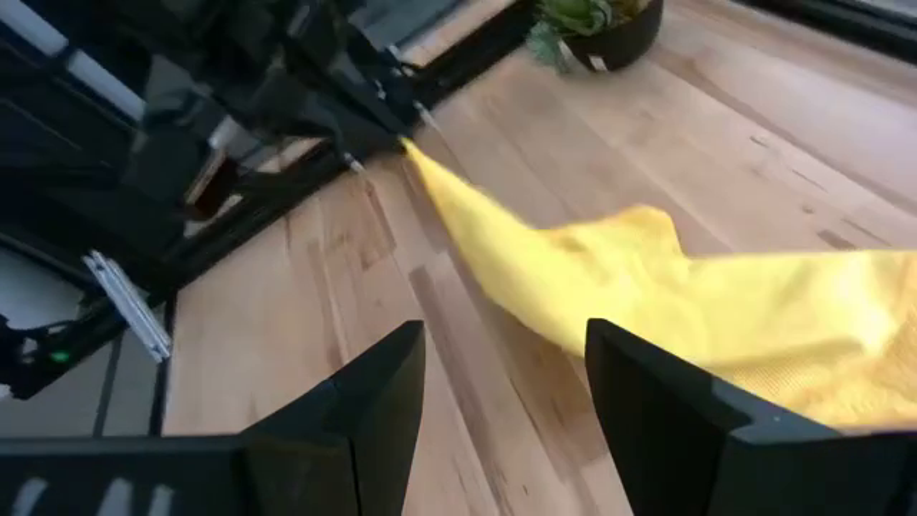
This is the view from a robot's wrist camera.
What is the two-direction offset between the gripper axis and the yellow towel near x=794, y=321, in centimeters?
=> The in-plane displacement from the gripper axis to the yellow towel near x=794, y=321 amounts to 17.9 cm right and 7.1 cm down.
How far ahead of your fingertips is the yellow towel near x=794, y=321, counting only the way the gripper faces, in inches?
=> The fingertips would come level with the yellow towel near x=794, y=321 after a forward move of 5.6 in.
